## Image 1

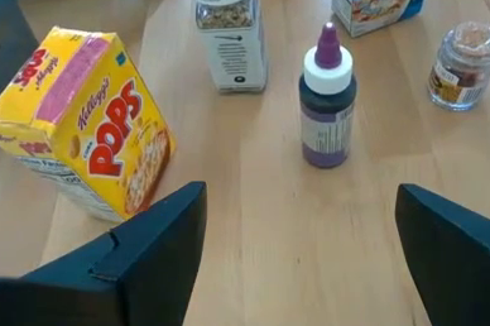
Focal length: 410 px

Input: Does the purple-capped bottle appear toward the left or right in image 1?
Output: right
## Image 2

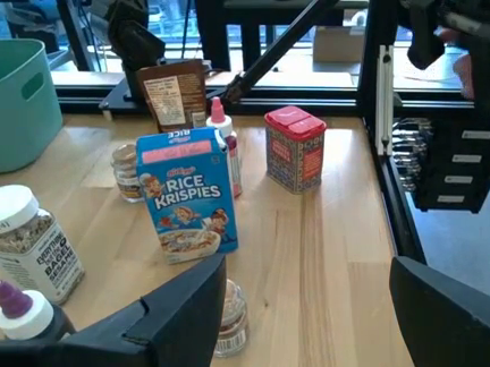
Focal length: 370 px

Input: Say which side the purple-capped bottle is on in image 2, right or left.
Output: left
